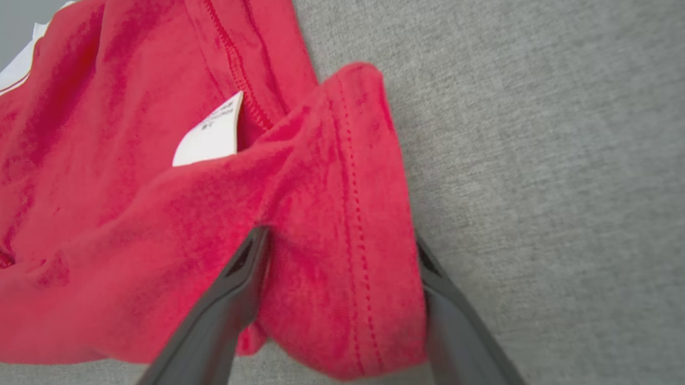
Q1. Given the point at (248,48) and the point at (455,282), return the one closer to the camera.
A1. The point at (455,282).

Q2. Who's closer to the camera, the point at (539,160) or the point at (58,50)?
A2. The point at (539,160).

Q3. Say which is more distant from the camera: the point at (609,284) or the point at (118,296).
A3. The point at (118,296).

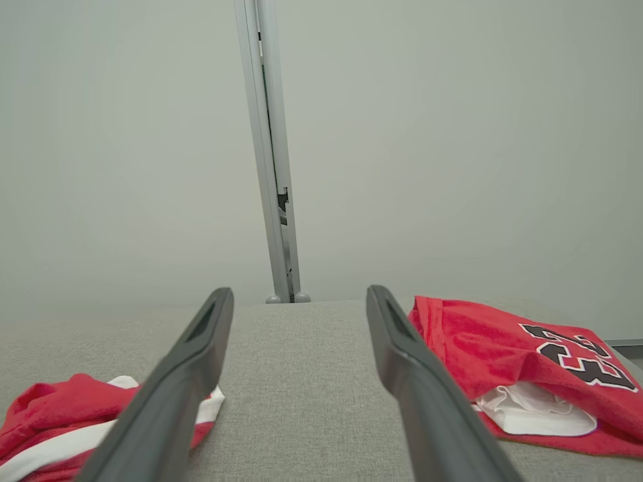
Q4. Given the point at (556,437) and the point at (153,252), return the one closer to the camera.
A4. The point at (556,437).

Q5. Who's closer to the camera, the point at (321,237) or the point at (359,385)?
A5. The point at (359,385).

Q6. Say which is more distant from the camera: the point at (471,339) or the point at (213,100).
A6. The point at (213,100).

